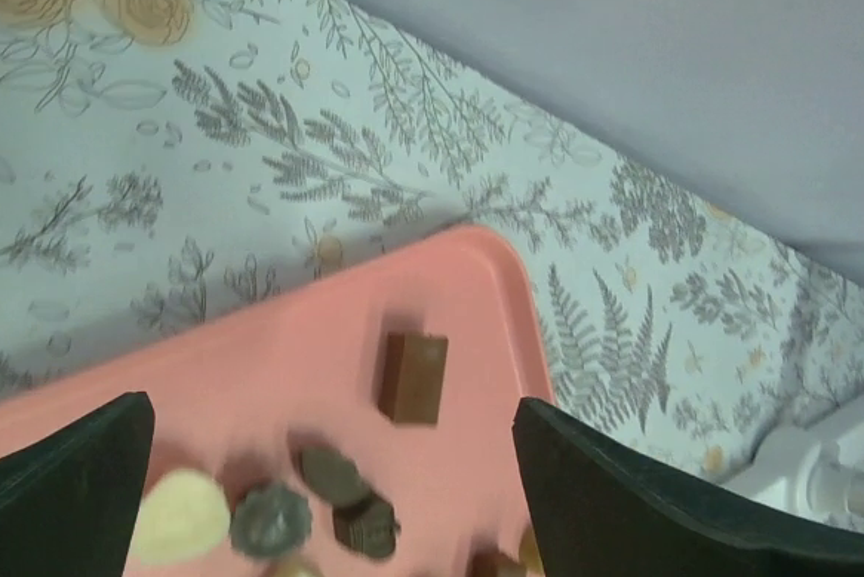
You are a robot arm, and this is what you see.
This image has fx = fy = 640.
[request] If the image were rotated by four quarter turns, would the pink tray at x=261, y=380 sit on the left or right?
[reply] left
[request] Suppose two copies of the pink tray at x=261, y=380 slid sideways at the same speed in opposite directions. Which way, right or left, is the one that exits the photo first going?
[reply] left
